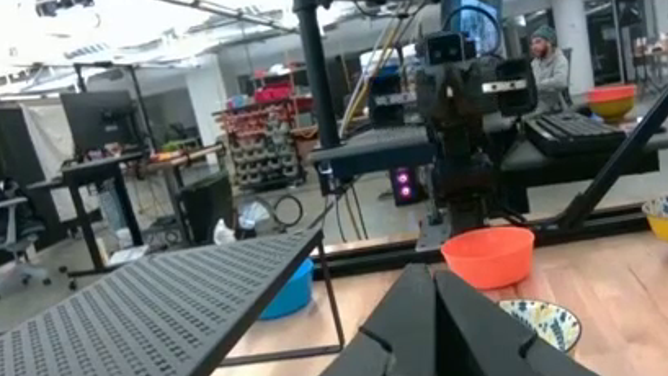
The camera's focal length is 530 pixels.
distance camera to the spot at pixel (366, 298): 620 mm
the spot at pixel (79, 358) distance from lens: 360 mm
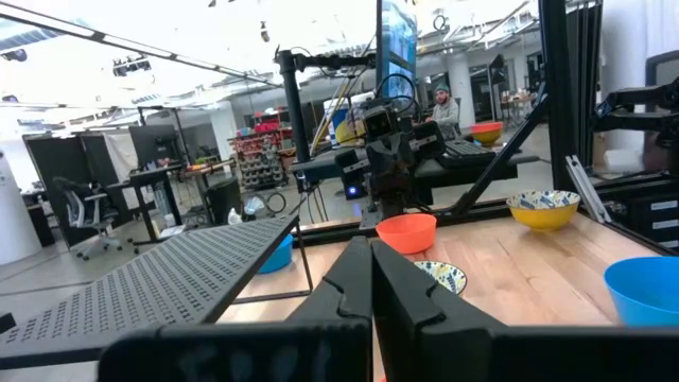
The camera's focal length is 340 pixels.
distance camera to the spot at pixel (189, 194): 3702 mm
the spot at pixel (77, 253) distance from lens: 3508 mm
